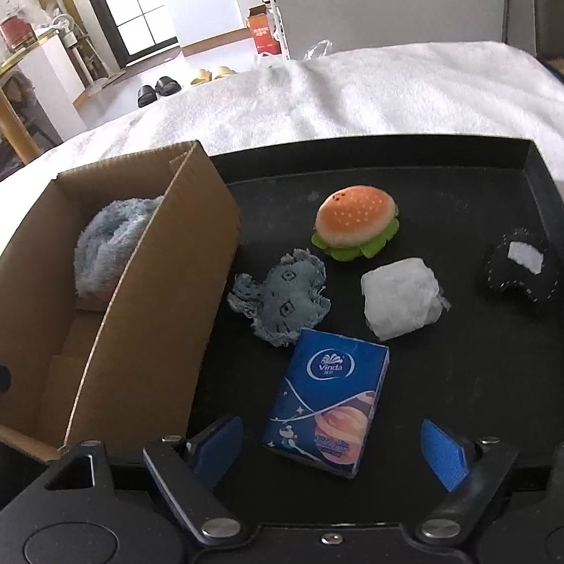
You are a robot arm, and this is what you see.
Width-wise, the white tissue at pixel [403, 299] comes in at 4.1 centimeters.
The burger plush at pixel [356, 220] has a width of 4.7 centimeters.
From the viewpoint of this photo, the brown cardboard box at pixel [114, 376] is 13.0 centimeters away.
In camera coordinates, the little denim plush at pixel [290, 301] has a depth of 20.5 centimeters.
